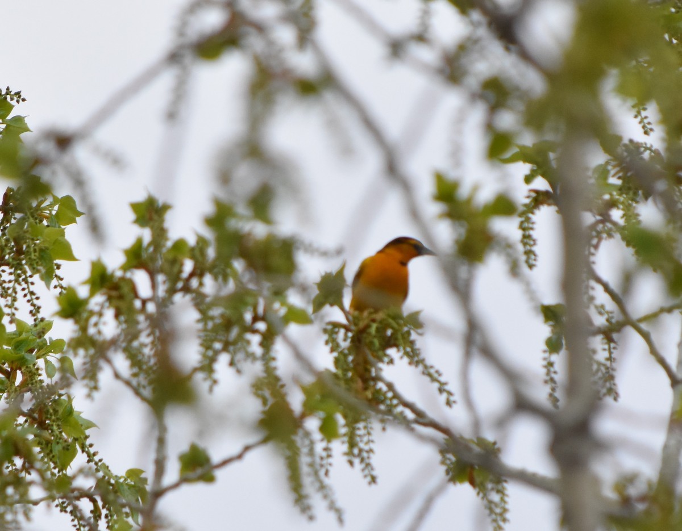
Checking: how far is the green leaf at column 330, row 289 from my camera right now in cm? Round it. 117
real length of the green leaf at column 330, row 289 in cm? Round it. 5
